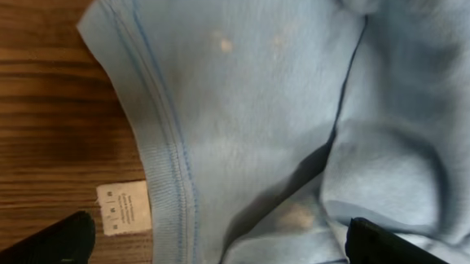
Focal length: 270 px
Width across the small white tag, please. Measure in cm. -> 2.3
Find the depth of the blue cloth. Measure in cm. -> 12.1
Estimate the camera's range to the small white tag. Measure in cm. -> 12.6
